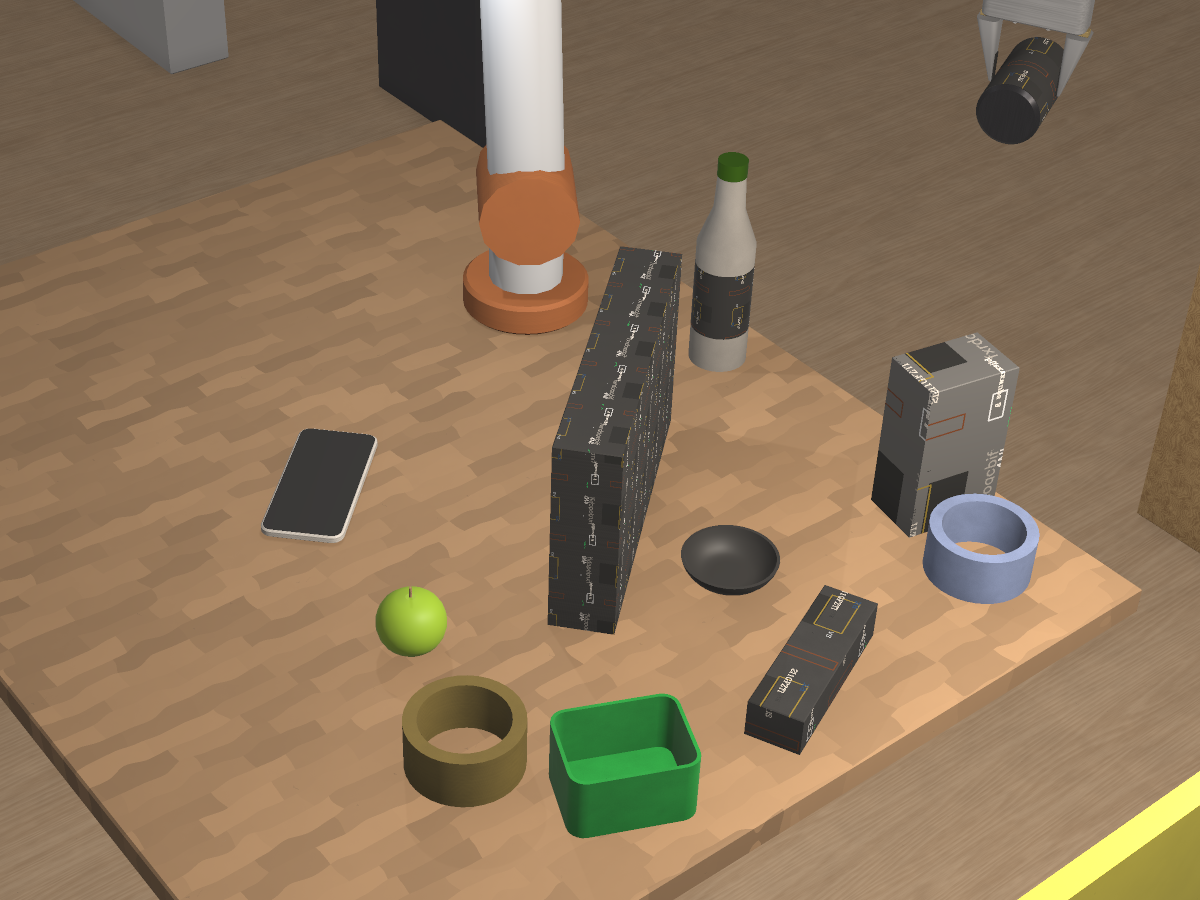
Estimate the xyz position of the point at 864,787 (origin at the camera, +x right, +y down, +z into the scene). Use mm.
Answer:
(358, 456, 2697)

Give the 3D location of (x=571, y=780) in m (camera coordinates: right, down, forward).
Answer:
(-0.022, 0.251, 1.513)

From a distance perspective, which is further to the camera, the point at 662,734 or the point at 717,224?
the point at 717,224

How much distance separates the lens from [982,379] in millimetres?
1773

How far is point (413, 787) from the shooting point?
1.581 metres

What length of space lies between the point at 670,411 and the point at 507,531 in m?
0.230

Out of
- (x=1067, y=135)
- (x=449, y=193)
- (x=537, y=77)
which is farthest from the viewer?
(x=1067, y=135)

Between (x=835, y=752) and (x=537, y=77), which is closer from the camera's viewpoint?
(x=835, y=752)

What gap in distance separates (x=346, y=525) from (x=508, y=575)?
161 millimetres

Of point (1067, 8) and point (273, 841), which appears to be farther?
point (1067, 8)

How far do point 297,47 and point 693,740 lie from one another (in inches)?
124.71

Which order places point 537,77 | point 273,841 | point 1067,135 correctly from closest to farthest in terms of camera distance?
point 273,841 → point 537,77 → point 1067,135

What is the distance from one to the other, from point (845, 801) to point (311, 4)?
103.63 inches

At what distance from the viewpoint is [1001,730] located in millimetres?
2793

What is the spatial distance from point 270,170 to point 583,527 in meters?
2.481

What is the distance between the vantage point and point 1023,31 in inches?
181.62

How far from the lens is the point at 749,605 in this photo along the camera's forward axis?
1.768 metres

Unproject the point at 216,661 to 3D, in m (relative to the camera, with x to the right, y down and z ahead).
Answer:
(-0.324, 0.179, 1.688)

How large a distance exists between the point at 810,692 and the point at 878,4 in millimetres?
3356

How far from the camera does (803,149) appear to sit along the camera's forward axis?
4.124 meters

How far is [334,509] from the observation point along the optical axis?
6.046 ft

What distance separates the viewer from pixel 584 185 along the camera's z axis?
397.4 centimetres

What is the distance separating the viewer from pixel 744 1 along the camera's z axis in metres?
4.692
